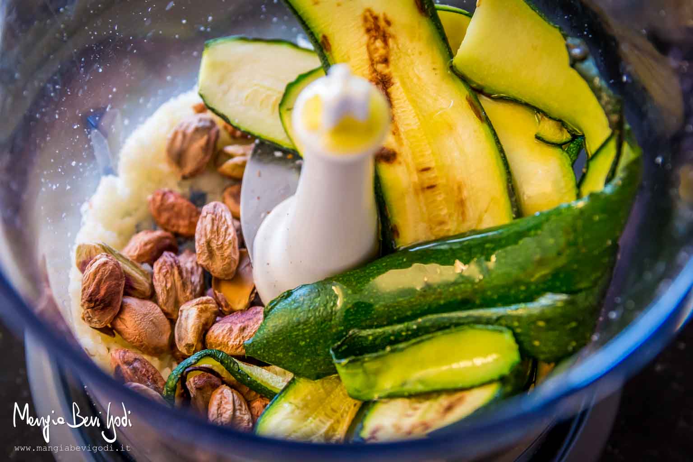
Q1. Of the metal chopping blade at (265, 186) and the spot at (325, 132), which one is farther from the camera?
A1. The metal chopping blade at (265, 186).

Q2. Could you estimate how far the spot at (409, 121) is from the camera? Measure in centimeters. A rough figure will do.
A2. 21cm.

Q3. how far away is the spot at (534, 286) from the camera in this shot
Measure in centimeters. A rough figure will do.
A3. 19cm.

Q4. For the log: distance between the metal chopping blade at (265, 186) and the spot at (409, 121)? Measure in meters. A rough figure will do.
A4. 0.05m.

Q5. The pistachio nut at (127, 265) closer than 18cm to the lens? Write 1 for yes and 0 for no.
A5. 0

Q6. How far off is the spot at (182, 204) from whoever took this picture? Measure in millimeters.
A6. 254mm.

